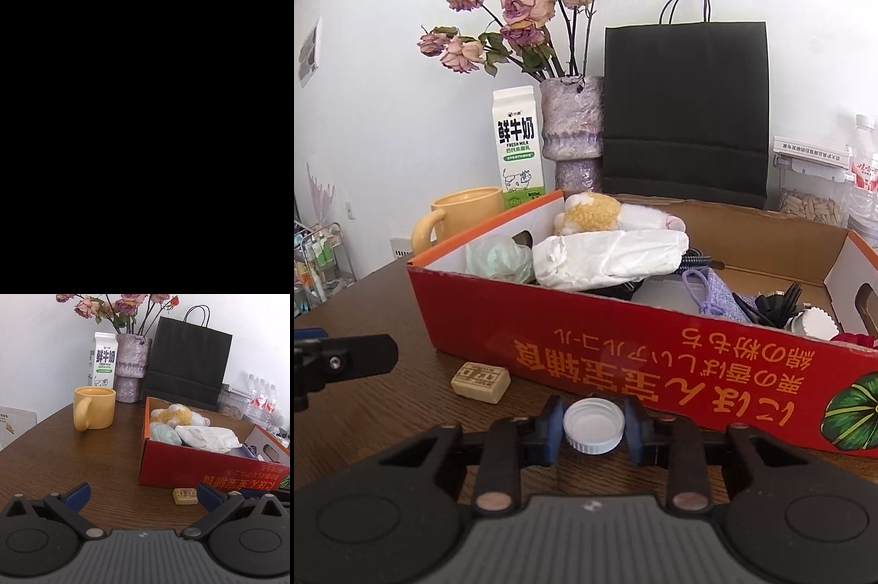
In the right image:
What's the z-distance of pixel (854, 429) from the camera? (Unit: centimeters) Number only.
11.5
What's the distance from my viewpoint to the white bottle cap at (594, 426)? (Unit: centimeters) Number only.
12.3
what is distance of the wooden table at (378, 418) to the camera
(Unit: centimeters) Number only.
17.4
